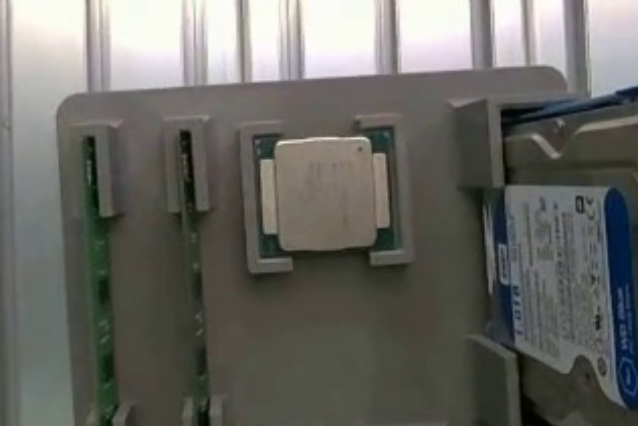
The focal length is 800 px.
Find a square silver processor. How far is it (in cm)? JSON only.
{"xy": [322, 172], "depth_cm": 30.6}
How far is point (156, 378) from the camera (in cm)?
31.5
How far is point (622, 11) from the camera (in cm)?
33.4
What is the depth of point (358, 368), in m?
0.318
